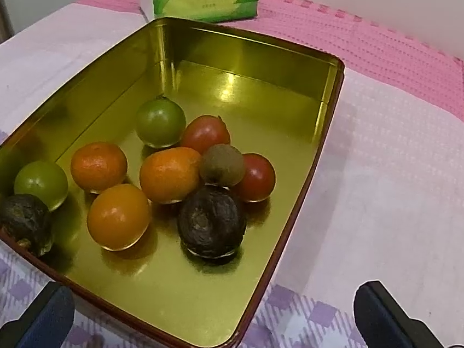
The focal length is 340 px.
<question>Drawing a vertical line through the small red tomato @ (257, 183), how many of the green fruit @ (160, 121) and the small red tomato @ (257, 183) lie strictly to its left in the picture: none or one?
1) one
2) none</question>
<answer>1</answer>
<question>Which way does the green fruit @ (160, 121) slide in the picture if it's pulled toward the small red tomato @ (257, 183), left or right?
1) left
2) right</question>
<answer>2</answer>
<question>Sweeping your gaze up the frame from its lower edge, which would you notice first, the green fruit @ (160, 121) or the dark round fruit @ (212, 223)?
1) the green fruit
2) the dark round fruit</question>
<answer>2</answer>
